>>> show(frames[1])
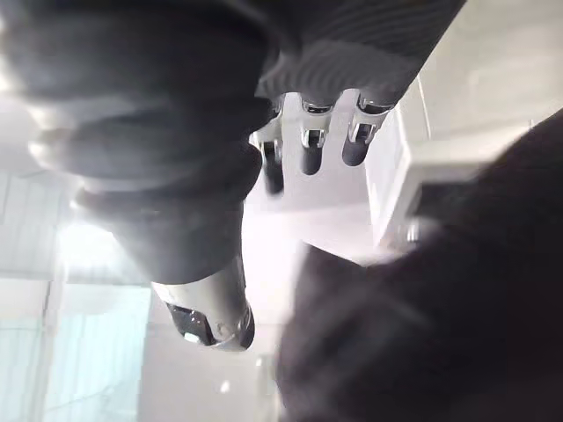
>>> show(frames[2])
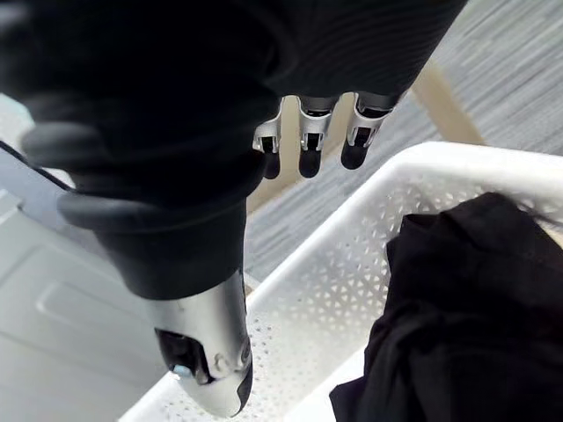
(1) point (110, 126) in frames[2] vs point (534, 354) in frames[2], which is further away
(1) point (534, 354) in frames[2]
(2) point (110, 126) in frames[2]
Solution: 1
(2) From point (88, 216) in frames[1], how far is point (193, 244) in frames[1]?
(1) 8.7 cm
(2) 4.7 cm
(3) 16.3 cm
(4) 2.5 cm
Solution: 4
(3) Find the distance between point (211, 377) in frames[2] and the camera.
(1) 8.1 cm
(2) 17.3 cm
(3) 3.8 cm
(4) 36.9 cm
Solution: 1
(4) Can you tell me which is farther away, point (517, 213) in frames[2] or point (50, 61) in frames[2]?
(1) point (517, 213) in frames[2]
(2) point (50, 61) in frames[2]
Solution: 1
